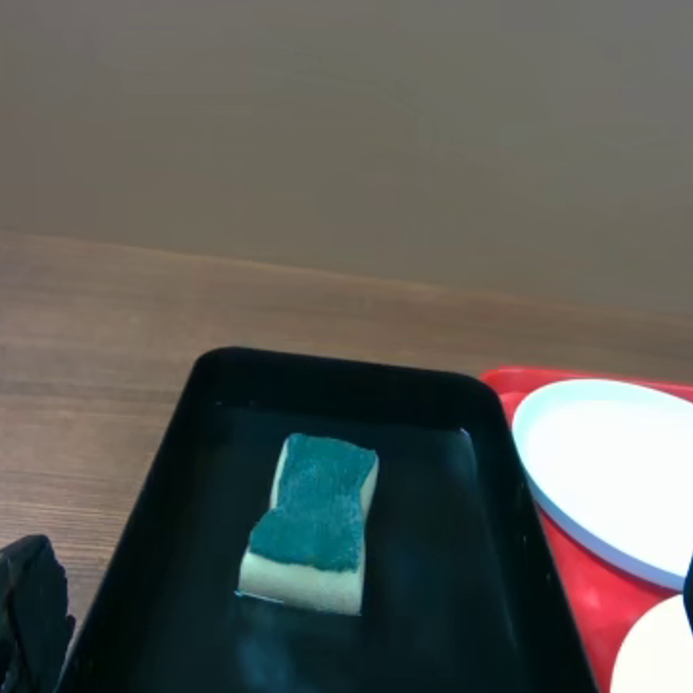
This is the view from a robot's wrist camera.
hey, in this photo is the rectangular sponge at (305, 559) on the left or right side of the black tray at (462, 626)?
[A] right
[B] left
[B] left
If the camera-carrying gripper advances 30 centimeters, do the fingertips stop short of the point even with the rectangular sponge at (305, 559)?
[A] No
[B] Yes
[A] No
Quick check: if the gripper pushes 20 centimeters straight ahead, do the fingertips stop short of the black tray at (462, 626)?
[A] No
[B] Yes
[A] No
